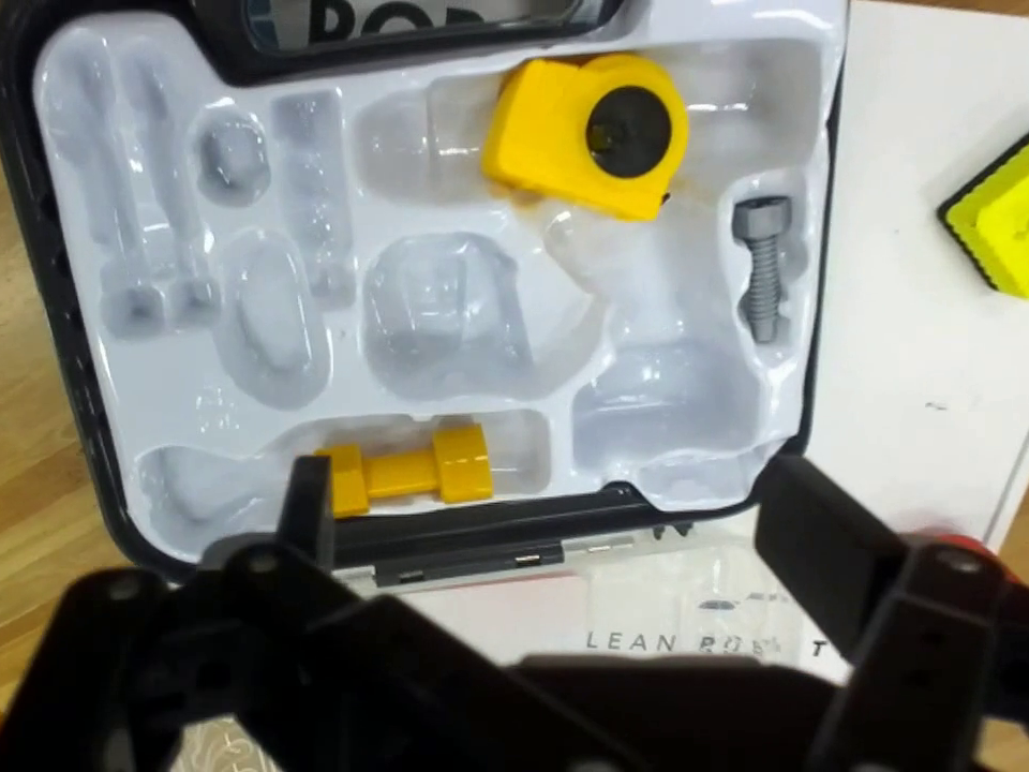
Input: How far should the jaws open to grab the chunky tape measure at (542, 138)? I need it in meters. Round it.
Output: 0.07 metres
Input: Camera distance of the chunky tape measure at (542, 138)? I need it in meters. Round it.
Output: 0.27 metres
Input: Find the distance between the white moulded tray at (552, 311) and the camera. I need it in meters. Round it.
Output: 0.31 metres
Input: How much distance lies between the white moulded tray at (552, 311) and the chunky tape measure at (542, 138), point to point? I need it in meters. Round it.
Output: 0.07 metres
